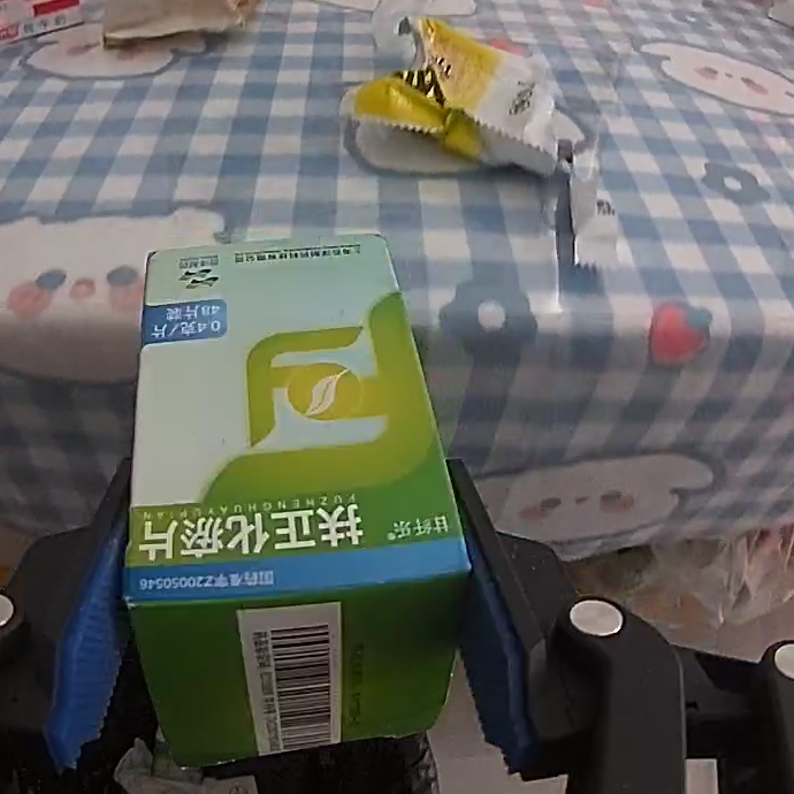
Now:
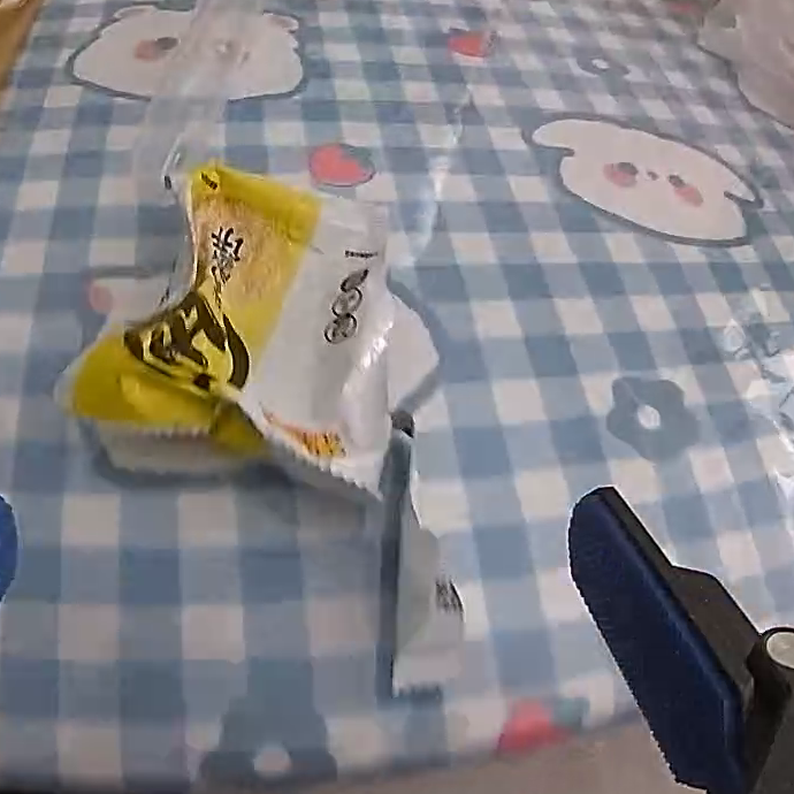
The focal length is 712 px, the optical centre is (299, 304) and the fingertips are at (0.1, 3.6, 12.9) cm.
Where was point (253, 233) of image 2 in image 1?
[458, 63]
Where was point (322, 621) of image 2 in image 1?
[520, 246]
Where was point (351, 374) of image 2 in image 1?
[529, 123]
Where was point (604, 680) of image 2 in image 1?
[722, 305]
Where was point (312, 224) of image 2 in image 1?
[496, 64]
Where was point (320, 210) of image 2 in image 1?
[501, 57]
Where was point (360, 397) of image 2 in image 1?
[536, 133]
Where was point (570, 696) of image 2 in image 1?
[697, 307]
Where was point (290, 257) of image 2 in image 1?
[482, 79]
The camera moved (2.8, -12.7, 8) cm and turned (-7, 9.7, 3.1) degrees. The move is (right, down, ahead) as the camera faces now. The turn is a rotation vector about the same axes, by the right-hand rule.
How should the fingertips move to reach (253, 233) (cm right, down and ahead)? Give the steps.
Same point in image 1: (458, 63)
Lens distortion: too large to triangulate
Depth by eye ≈ 20.8 cm
Right of the camera = (x − centre x) × depth ÷ focal length = (253 − 299) × 20.8 ÷ 712 = -1.3 cm
Down from the camera = (y − centre y) × depth ÷ focal length = (233 − 304) × 20.8 ÷ 712 = -2.1 cm
Offset = (right, down, depth) − fingertips = (-1.3, -2.1, 20.8) − (0.1, 3.6, 12.9) = (-1.4, -5.7, 7.9) cm
Between the fingers? no
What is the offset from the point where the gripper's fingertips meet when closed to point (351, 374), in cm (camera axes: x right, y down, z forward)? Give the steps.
Same point in image 1: (529, 123)
Lens distortion: large, but it mostly cancels out here
Without the rotation = (529, 123) rotated by (7, -9.7, -3.1) degrees = (396, 27)
Parallax in y = 27 − 374 = -347 px
Pixels from centre = 27 − 304 = -277 px
Depth = (focal length × move down − pixels from centre × move ahead) ÷ parallax = (712 × (-12.7) − (-277) × 8) ÷ (-347) = (-9042.4 − (-2216)) ÷ (-347) = -6826.4 ÷ (-347) = 19.7 cm
Right of the camera = (x − centre x) × depth ÷ focal length = (351 − 299) × 19.7 ÷ 712 = 1.4 cm
Down from the camera = (y − centre y) × depth ÷ focal length = (374 − 304) × 19.7 ÷ 712 = 1.9 cm
Offset = (right, down, depth) − fingertips = (1.4, 1.9, 19.7) − (0.1, 3.6, 12.9) = (1.3, -1.7, 6.8) cm
Between the fingers? no
